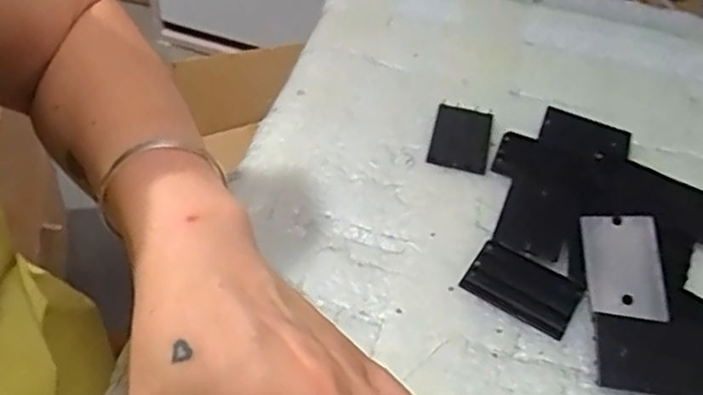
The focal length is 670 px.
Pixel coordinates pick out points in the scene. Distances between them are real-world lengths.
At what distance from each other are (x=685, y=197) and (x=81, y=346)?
14.06 inches

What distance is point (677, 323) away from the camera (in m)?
0.321

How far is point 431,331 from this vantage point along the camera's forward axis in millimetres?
319

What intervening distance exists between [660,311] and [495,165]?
0.125 meters

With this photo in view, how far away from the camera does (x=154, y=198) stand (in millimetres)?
264

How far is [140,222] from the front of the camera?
0.259m

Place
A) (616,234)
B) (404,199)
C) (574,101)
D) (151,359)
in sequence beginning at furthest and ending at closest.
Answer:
(574,101)
(404,199)
(616,234)
(151,359)

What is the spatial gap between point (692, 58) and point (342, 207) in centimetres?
29.5

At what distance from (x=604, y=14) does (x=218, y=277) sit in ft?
1.304

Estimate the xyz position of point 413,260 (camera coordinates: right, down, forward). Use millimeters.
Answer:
(32, 33, 349)

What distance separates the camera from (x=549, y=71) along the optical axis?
46.9 centimetres

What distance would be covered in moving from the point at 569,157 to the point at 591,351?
0.127 m

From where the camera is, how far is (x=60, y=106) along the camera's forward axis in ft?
1.077

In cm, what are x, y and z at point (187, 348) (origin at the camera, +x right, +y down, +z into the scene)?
(-5.6, 5.2, 22.9)

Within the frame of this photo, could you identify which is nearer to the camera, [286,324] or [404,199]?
[286,324]

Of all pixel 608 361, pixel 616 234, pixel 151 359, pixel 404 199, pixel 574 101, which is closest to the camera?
pixel 151 359

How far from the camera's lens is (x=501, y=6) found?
0.518 m

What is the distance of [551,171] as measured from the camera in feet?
1.273

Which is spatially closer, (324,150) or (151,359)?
(151,359)

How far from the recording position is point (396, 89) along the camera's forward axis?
444 mm

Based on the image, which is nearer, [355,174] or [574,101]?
[355,174]

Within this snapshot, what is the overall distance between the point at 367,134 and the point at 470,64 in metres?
0.113

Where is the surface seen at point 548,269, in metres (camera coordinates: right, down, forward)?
(0.102, 0.037, 0.345)
